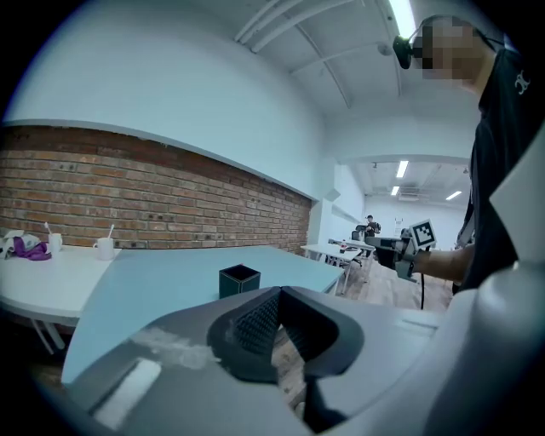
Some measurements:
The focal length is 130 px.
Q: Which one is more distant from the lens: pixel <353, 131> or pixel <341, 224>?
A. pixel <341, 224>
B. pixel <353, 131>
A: A. pixel <341, 224>
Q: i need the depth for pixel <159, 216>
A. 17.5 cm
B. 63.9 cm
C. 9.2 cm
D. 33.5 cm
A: B. 63.9 cm
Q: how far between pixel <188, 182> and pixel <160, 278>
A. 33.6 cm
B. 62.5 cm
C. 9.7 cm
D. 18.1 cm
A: B. 62.5 cm
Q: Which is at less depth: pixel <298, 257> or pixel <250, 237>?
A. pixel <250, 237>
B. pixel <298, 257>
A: B. pixel <298, 257>
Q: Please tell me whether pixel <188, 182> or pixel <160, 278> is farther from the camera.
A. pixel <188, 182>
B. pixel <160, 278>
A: A. pixel <188, 182>
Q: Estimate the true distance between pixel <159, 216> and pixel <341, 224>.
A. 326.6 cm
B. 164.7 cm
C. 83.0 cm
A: A. 326.6 cm
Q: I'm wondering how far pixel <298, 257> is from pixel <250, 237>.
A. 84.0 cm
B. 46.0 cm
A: B. 46.0 cm
